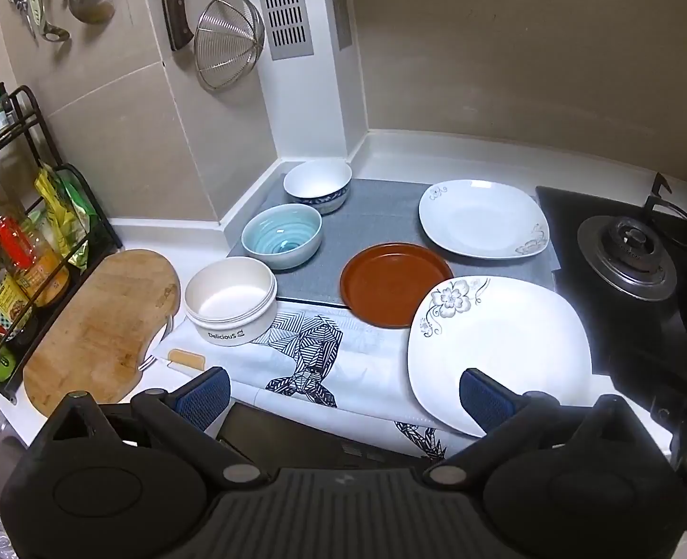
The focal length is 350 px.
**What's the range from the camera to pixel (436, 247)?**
around 52.2 cm

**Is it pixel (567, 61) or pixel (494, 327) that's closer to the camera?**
pixel (494, 327)

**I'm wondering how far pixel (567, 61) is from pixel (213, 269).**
around 75.4 cm

